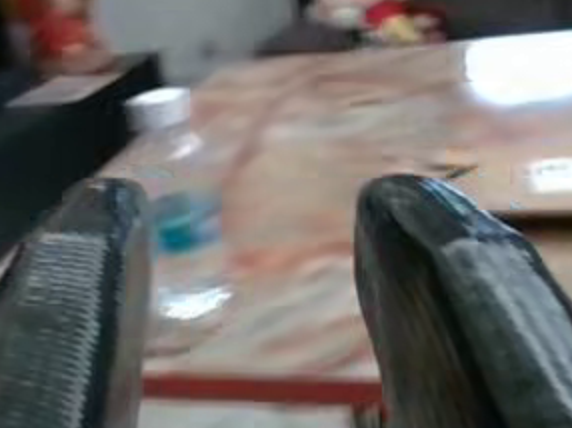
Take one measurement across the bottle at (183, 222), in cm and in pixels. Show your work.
Actual span ≈ 14.7 cm
Endpoints: (164, 88), (199, 325)
Span in the image = √((199 - 164)² + (325 - 88)²) = 240 px
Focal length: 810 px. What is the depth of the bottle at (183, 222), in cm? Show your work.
Distance = focal length × actual span / span in the image = 810 × 14.7 / 240 = 49.6 cm
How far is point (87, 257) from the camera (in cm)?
7.1
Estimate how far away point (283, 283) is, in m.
0.524
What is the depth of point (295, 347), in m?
0.449
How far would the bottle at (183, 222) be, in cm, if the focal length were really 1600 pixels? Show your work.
Distance = focal length × actual span / span in the image = 1600 × 14.7 / 240 = 98.0 cm
